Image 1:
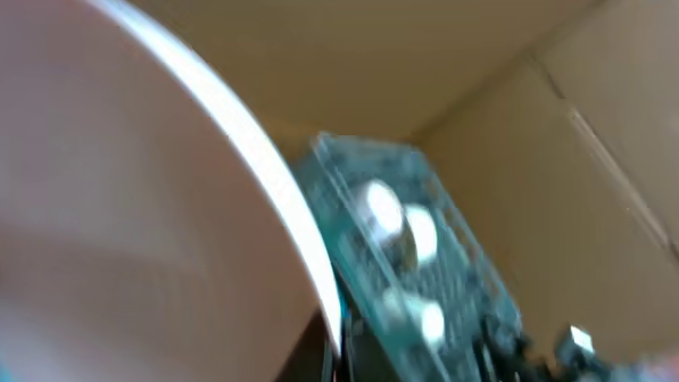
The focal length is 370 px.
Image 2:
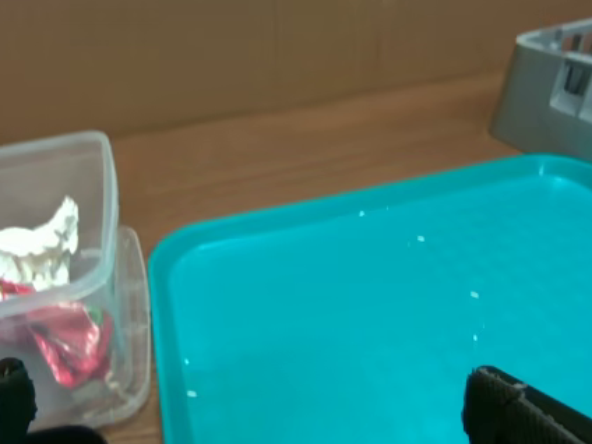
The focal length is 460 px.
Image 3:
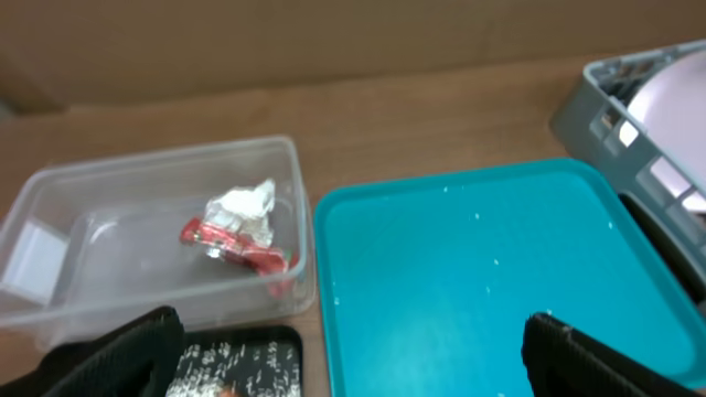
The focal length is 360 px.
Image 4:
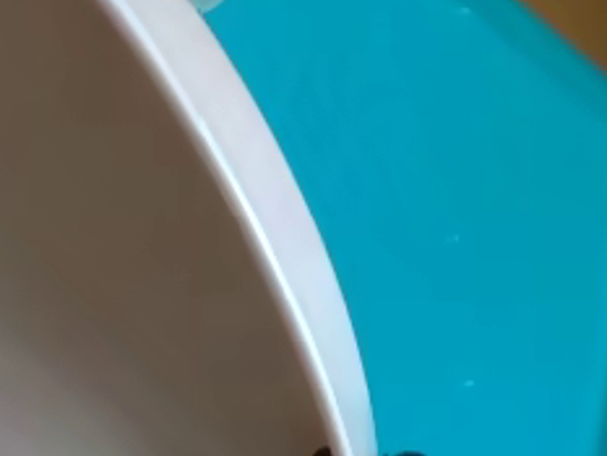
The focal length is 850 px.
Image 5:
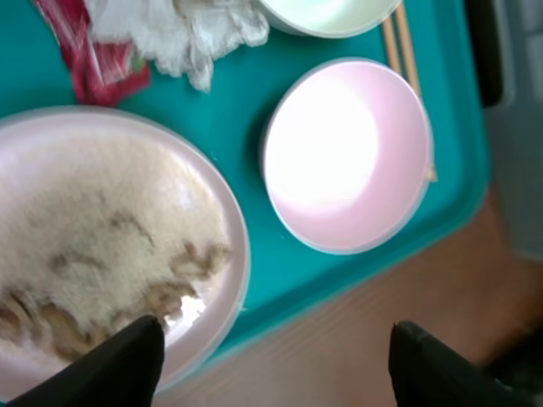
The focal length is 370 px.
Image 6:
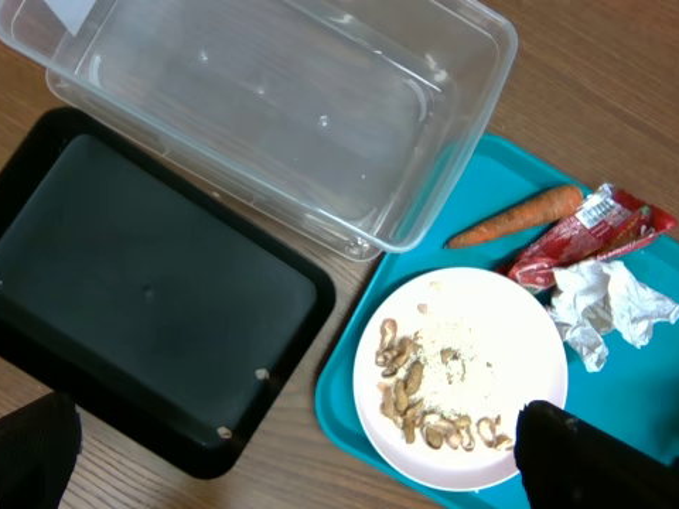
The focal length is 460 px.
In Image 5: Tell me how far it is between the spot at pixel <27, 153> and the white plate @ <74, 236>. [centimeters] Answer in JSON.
{"estimate_cm": 5.3}

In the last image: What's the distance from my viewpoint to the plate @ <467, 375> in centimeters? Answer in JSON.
{"estimate_cm": 40.4}

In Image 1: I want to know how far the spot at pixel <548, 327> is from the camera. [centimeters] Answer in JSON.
{"estimate_cm": 93.8}

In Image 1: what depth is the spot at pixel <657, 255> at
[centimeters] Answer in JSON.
{"estimate_cm": 81.1}

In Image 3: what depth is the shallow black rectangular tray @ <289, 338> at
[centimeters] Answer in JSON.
{"estimate_cm": 39.9}

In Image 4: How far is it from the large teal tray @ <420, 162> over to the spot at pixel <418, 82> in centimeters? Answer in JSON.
{"estimate_cm": 4.1}

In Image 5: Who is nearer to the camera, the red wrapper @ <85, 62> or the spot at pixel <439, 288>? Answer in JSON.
{"estimate": "red wrapper @ <85, 62>"}

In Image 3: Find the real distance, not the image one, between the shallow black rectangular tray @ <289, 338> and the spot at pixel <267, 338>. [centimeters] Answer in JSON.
{"estimate_cm": 2.5}

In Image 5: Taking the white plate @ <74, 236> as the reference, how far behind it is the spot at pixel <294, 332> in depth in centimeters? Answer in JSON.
{"estimate_cm": 8.1}

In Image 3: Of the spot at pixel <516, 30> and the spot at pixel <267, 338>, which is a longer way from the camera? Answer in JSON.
{"estimate": "spot at pixel <516, 30>"}

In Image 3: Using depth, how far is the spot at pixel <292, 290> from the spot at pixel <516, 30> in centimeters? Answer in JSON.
{"estimate_cm": 58.1}

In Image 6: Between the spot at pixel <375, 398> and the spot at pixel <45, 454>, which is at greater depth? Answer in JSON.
{"estimate": "spot at pixel <375, 398>"}

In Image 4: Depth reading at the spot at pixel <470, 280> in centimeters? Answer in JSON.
{"estimate_cm": 45.2}

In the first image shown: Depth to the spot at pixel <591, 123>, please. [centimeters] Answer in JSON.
{"estimate_cm": 89.8}

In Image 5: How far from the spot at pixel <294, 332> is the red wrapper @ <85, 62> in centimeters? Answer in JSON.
{"estimate_cm": 24.1}

